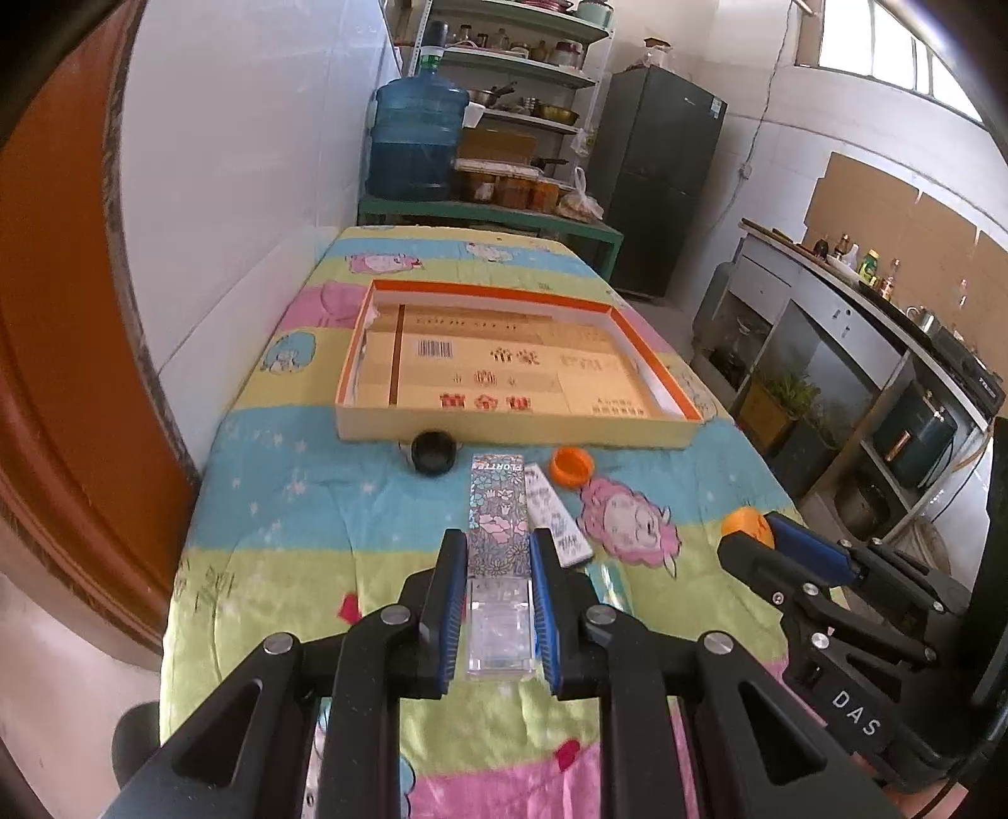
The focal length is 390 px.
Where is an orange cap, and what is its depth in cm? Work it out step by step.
Location: (572, 467)
Edges: (551, 461), (592, 474)
Apparent size = sqrt((592 - 551)**2 + (474 - 461)**2) = 43 px
True size ~ 3.2 cm
Distance = focal length * true size / apparent size = 390 * 3.2 / 43 = 29.0 cm
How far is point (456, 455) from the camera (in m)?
0.261
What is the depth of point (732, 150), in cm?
150.2
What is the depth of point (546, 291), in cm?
54.2
